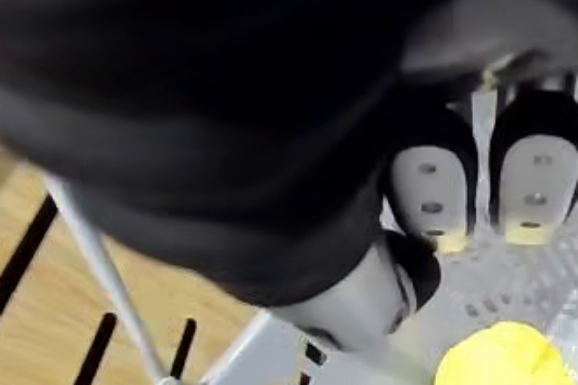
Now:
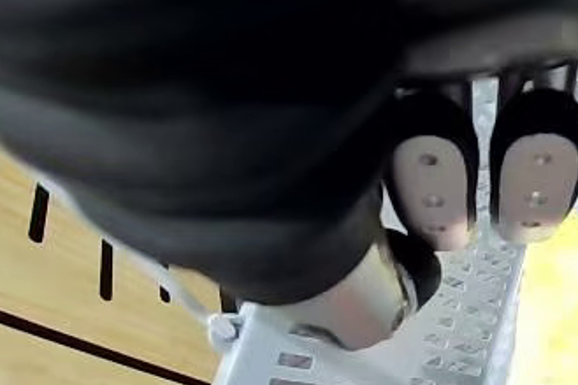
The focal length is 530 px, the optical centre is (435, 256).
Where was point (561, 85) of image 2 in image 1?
on the gripper
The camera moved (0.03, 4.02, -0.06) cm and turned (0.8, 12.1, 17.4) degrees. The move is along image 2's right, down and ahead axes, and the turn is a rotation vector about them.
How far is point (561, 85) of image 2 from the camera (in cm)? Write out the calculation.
Match in image 1: it moves with the camera, so can't triangulate
Depth by eye ~ 9.4 cm
